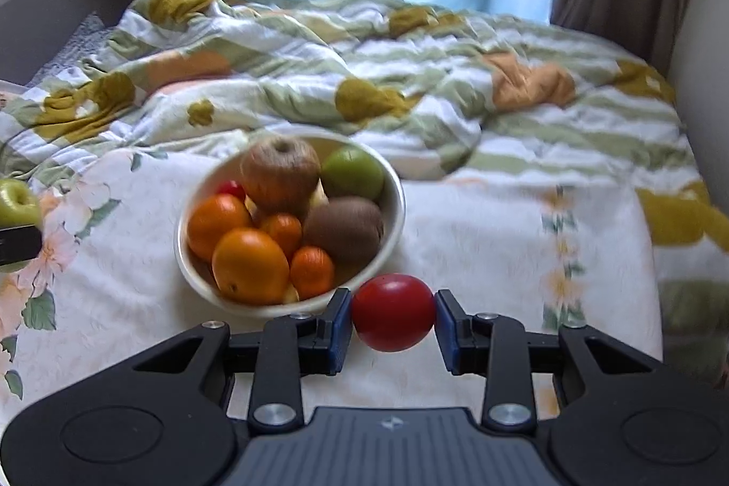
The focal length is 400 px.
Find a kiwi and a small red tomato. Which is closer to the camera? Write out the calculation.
Kiwi: at (345, 226), depth: about 29.2 cm
Small red tomato: at (395, 306), depth: about 12.4 cm
Depths: 12.4 < 29.2
Closer: small red tomato
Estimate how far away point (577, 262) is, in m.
0.31
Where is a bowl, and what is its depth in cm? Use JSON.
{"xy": [392, 201], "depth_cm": 32.3}
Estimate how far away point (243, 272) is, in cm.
25.6
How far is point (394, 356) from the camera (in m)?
0.27
